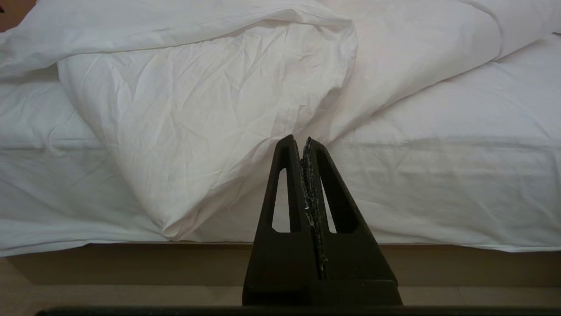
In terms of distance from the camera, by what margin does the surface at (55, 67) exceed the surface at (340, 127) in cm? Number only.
8.6
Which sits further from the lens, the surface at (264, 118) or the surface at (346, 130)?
surface at (346, 130)
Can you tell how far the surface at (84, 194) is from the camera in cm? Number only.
50.2
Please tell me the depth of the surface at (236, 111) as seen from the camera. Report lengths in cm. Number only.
31.9
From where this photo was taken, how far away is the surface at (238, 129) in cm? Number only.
30.8
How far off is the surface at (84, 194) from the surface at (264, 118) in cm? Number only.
39.4
